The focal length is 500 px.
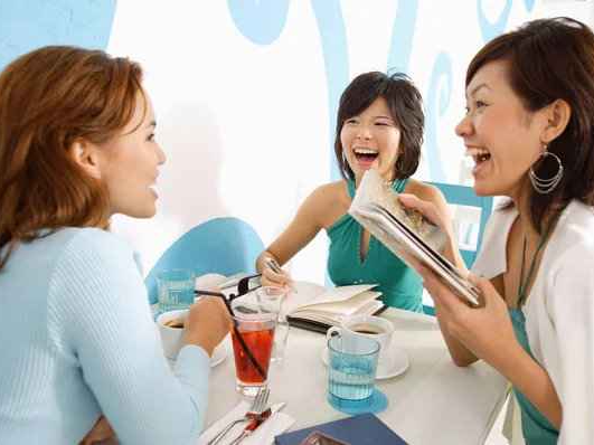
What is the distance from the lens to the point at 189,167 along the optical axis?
138 centimetres

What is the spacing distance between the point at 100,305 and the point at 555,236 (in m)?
0.77

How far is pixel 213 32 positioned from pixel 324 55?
0.65m

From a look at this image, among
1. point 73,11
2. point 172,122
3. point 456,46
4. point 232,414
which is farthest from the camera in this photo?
point 456,46

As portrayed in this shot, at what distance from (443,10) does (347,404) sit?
2.67 m

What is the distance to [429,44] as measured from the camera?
9.17 feet

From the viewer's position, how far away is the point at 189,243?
142cm

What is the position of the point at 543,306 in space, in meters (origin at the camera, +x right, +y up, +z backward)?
(0.42, -0.14, -0.84)

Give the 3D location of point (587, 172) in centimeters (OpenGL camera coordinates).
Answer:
(55, 9, -92)

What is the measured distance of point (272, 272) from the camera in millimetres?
1312

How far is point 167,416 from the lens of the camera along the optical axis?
2.04 ft

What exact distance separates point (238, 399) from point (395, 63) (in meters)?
2.03

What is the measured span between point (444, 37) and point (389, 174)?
1.78m

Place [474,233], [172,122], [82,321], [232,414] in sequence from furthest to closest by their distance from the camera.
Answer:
[474,233] > [172,122] > [232,414] > [82,321]

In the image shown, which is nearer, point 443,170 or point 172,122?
point 172,122

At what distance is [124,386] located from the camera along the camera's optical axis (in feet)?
1.92

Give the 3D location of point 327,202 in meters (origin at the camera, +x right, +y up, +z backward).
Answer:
(0.10, 0.07, -1.65)

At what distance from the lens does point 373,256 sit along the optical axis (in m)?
1.52

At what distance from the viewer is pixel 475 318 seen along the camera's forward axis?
2.70 ft

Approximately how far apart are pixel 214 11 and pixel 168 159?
0.42m

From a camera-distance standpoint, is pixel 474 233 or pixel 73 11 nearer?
pixel 73 11

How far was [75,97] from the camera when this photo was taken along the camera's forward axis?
0.66 m

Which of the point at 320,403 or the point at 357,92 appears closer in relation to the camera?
the point at 320,403
